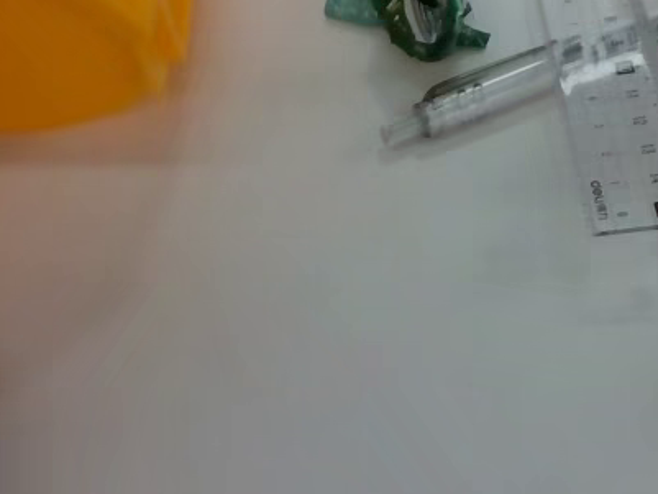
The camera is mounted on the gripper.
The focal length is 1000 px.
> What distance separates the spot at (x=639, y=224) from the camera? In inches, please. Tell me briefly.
Relative to the camera, the spot at (x=639, y=224) sits at a depth of 9.8 inches.
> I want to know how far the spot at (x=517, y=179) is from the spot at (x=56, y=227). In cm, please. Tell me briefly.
The spot at (x=56, y=227) lies at a distance from the spot at (x=517, y=179) of about 13.1 centimetres.
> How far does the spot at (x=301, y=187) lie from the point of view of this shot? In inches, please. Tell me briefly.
From where the picture was taken, the spot at (x=301, y=187) is about 11.3 inches away.
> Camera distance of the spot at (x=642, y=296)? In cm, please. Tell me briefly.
The estimated depth of the spot at (x=642, y=296) from the camera is 25.9 centimetres.
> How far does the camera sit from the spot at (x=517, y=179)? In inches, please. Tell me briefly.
The spot at (x=517, y=179) is at a depth of 11.0 inches.
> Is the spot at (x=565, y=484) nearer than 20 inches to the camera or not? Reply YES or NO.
YES
